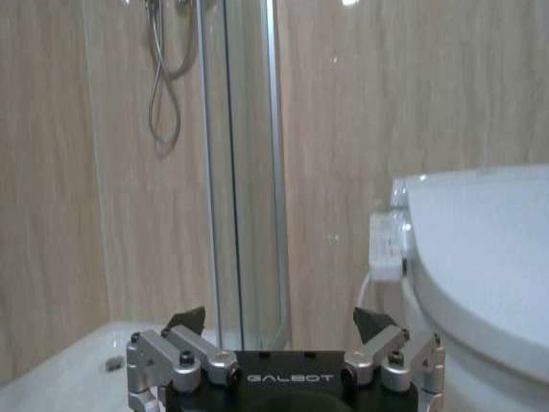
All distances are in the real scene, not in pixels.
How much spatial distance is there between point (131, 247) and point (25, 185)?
42.8cm

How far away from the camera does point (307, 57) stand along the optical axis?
112.3 cm

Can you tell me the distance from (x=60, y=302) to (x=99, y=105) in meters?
0.643

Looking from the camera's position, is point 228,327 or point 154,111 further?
point 154,111

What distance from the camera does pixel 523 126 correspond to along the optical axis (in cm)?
98.6

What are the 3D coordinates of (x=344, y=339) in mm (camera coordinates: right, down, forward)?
(256, 372, 1162)

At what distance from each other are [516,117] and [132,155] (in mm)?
1402

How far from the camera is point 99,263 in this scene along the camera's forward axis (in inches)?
54.49

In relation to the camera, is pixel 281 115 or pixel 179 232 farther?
pixel 179 232

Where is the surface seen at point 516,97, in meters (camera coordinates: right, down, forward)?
(0.742, -0.249, 0.984)

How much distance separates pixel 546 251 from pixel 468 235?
0.113 m

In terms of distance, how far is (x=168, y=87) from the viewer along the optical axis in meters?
1.264

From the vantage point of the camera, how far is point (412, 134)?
106.1 centimetres

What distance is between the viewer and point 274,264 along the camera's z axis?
3.926 ft

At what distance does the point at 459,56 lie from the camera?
101.2 cm

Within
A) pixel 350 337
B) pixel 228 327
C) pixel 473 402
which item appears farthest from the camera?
pixel 350 337

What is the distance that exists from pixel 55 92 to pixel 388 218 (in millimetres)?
1284

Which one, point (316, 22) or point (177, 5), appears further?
point (177, 5)

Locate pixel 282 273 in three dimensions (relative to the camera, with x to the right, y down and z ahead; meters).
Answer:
(0.029, 0.194, 1.200)

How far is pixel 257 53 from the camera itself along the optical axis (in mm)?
1150

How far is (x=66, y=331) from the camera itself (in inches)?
48.02

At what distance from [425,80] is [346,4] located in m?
0.325

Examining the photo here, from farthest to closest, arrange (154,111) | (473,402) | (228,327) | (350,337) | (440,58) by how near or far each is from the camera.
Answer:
(154,111)
(350,337)
(440,58)
(228,327)
(473,402)
